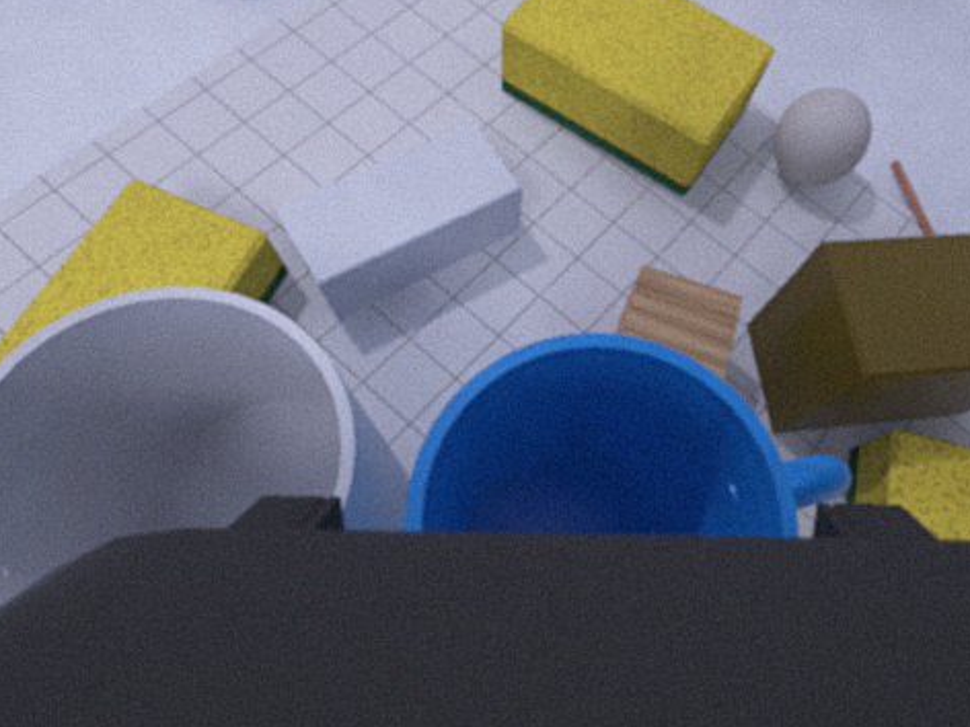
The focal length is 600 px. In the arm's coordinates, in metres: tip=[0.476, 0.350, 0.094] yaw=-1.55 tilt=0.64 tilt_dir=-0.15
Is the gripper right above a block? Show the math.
Block: pixel (403, 218)
Where the gripper would land if lowered vertically: (538, 559)
Offset right in the picture ≈ -0.056 m
Offset up in the picture ≈ 0.119 m
Picture right, in the arm's axes = (cos(yaw), sin(yaw)) = (cos(-1.55), sin(-1.55)) = (0.021, -1.000)
Picture up, in the arm's axes = (-sin(yaw), cos(yaw)) = (1.000, 0.021)
Move = offset right · picture right + offset up · picture up = -0.056 · (0.021, -1.000) + 0.119 · (1.000, 0.021) = (0.118, 0.058) m
New position = tip + move = (0.476, 0.350) + (0.118, 0.058) = (0.594, 0.408) m
Length of the move = √(0.118² + 0.058²) = 0.131 m
Lined up (within 0.02 m)? 0.131 ≥ 0.02, so no
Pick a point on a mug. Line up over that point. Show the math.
Mug: pixel (609, 448)
Where the gripper would land if lowered vertically: (538, 559)
Offset right in the picture ≈ 0.019 m
Offset up in the picture ≈ 0.032 m
Picture right, in the arm's axes = (cos(yaw), sin(yaw)) = (cos(-1.55), sin(-1.55)) = (0.021, -1.000)
Picture up, in the arm's axes = (-sin(yaw), cos(yaw)) = (1.000, 0.021)
Move = offset right · picture right + offset up · picture up = 0.019 · (0.021, -1.000) + 0.032 · (1.000, 0.021) = (0.032, -0.018) m
New position = tip + move = (0.476, 0.350) + (0.032, -0.018) = (0.508, 0.332) m
Length of the move = √(0.032² + (-0.018)²) = 0.037 m
Lined up already (within 0.02 m)? 0.037 ≥ 0.02, so no
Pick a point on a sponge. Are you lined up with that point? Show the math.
Sponge: pixel (631, 66)
Where the gripper would land if lowered vertically: (538, 559)
Offset right in the picture ≈ 0.030 m
Offset up in the picture ≈ 0.196 m
Picture right, in the arm's axes = (cos(yaw), sin(yaw)) = (cos(-1.55), sin(-1.55)) = (0.021, -1.000)
Picture up, in the arm's axes = (-sin(yaw), cos(yaw)) = (1.000, 0.021)
Move = offset right · picture right + offset up · picture up = 0.030 · (0.021, -1.000) + 0.196 · (1.000, 0.021) = (0.197, -0.026) m
New position = tip + move = (0.476, 0.350) + (0.197, -0.026) = (0.673, 0.324) m
Length of the move = √(0.197² + (-0.026)²) = 0.199 m
Lined up (within 0.02 m)? 0.199 ≥ 0.02, so no
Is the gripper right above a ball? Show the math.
Ball: pixel (823, 136)
Where the gripper would land if lowered vertically: (538, 559)
Offset right in the picture ≈ 0.111 m
Offset up in the picture ≈ 0.172 m
Picture right, in the arm's axes = (cos(yaw), sin(yaw)) = (cos(-1.55), sin(-1.55)) = (0.021, -1.000)
Picture up, in the arm's axes = (-sin(yaw), cos(yaw)) = (1.000, 0.021)
Move = offset right · picture right + offset up · picture up = 0.111 · (0.021, -1.000) + 0.172 · (1.000, 0.021) = (0.174, -0.107) m
New position = tip + move = (0.476, 0.350) + (0.174, -0.107) = (0.650, 0.243) m
Length of the move = √(0.174² + (-0.107)²) = 0.204 m
Lined up (within 0.02 m)? 0.204 ≥ 0.02, so no
